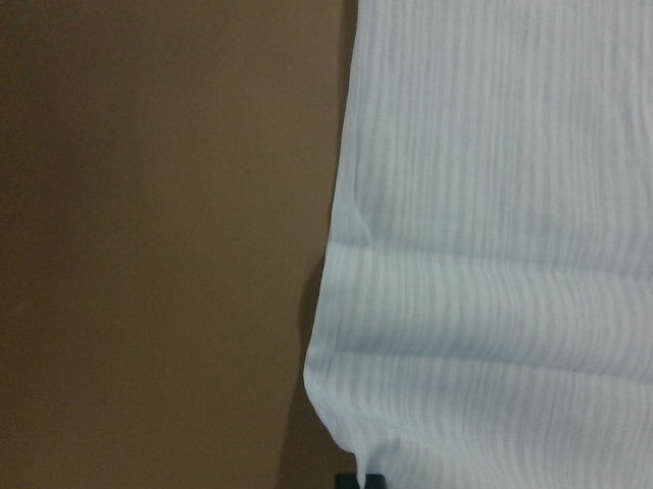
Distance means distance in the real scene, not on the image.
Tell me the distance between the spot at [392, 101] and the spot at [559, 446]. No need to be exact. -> 150 mm.
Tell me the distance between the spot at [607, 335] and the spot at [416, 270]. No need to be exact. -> 80 mm.
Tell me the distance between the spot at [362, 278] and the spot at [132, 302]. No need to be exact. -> 87 mm.
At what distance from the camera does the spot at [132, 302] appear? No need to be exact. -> 176 mm.
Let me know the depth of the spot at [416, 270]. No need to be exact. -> 183 mm.
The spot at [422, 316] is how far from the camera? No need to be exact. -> 181 mm.
